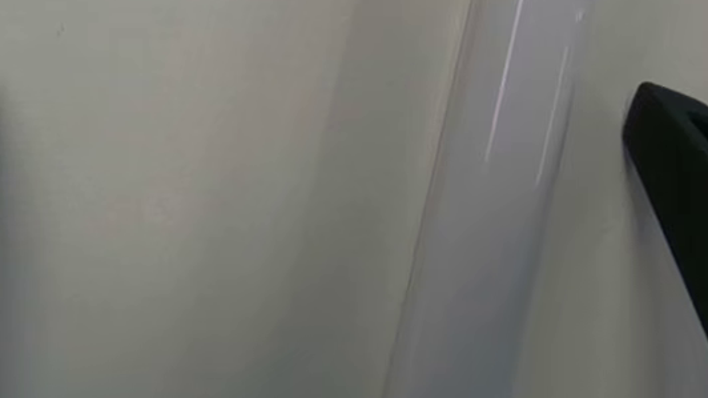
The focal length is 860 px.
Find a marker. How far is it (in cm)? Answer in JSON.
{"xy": [517, 125], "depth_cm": 11.7}
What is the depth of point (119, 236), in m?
0.134
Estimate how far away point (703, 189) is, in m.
0.100
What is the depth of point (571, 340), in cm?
12.8
